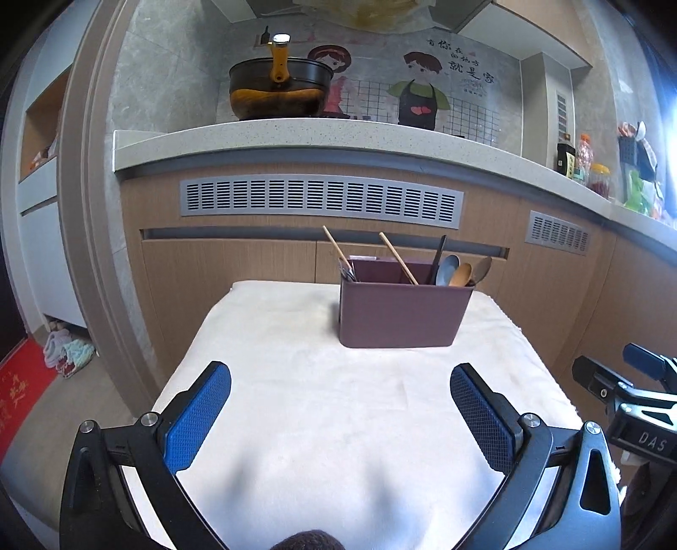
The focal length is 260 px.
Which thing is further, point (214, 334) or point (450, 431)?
point (214, 334)

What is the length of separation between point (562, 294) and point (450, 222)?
46.1 centimetres

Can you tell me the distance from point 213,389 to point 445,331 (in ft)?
1.084

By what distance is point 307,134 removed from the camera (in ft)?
1.301

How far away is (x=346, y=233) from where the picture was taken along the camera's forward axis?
0.506m

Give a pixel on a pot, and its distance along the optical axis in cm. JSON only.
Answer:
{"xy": [279, 93], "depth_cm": 50.7}

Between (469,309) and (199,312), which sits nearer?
(469,309)

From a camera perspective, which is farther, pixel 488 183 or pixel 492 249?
pixel 492 249

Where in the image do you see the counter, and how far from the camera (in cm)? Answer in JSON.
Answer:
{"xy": [330, 136], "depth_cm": 39.9}

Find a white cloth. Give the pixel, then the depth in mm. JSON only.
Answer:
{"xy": [338, 402], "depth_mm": 267}

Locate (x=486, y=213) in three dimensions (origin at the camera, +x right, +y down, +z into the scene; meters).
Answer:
(0.312, -0.153, 0.475)

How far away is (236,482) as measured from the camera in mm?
166

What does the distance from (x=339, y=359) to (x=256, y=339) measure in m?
0.123

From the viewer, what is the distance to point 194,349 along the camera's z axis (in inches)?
12.73

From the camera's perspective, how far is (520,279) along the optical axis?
536 mm

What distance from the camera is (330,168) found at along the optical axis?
0.445m

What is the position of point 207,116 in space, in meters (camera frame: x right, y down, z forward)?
(-0.522, -0.670, 0.772)

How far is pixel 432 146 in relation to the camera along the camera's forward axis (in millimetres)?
402

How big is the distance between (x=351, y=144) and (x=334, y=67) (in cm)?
72.1

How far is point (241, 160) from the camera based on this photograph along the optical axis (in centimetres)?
43.4

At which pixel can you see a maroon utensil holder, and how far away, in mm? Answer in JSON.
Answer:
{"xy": [404, 313], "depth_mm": 331}
